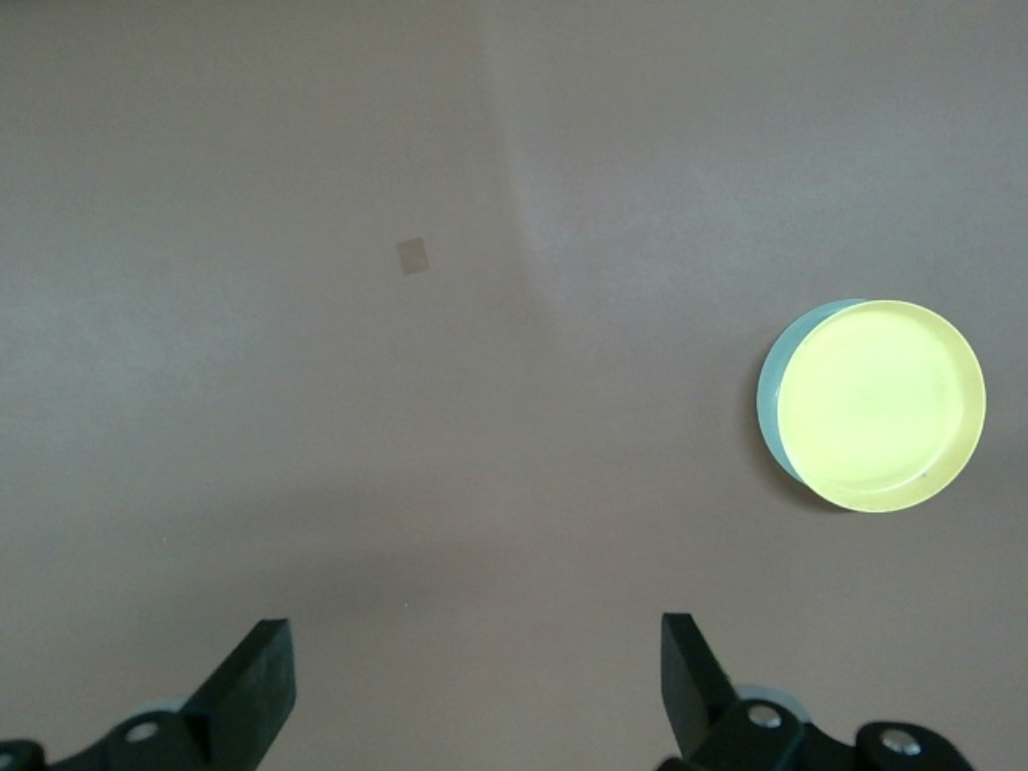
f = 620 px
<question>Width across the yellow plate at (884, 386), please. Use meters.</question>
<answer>0.173 m</answer>
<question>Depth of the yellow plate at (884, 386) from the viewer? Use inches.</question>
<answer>21.9 in</answer>
